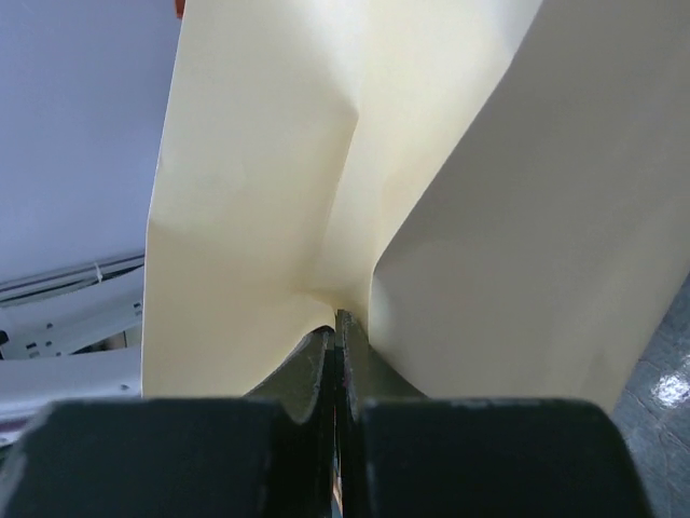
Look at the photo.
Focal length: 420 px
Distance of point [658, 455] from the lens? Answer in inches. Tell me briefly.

Seen from the camera, point [658, 455] lies at a depth of 11.4 in.

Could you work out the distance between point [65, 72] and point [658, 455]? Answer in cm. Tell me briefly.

The straight-line distance between point [65, 72] and point [658, 455] is 80.3 cm.

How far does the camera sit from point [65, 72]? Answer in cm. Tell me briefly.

From the viewpoint of this photo, point [65, 72] is 60.1 cm away.

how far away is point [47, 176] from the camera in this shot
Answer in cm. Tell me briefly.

Relative to the camera, point [47, 176] sits at a depth of 67.8 cm.

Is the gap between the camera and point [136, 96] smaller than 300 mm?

no

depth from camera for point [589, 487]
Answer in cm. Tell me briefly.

Point [589, 487] is at a depth of 3.0 cm.

